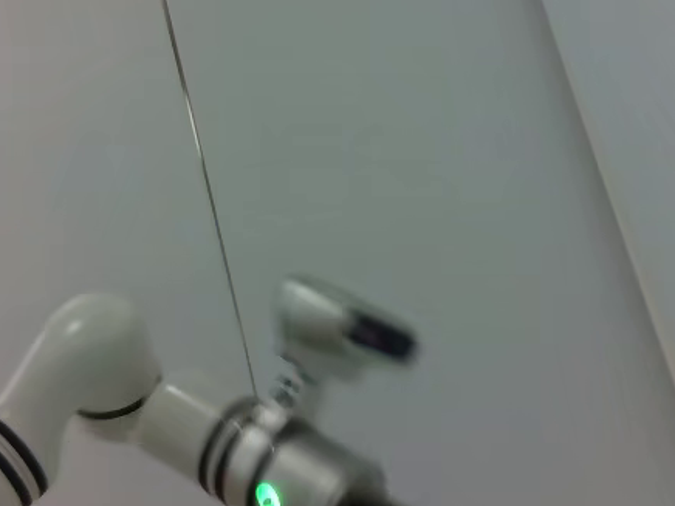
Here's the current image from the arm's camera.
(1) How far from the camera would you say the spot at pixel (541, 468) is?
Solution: 32.5 inches or so.
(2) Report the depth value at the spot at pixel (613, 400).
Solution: The spot at pixel (613, 400) sits about 33.5 inches away.
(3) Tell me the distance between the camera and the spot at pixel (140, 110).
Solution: Maybe 33.5 inches.
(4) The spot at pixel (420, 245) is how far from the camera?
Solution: That's 33.9 inches.
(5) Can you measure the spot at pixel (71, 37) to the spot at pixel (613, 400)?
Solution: It comes to 23.3 inches.
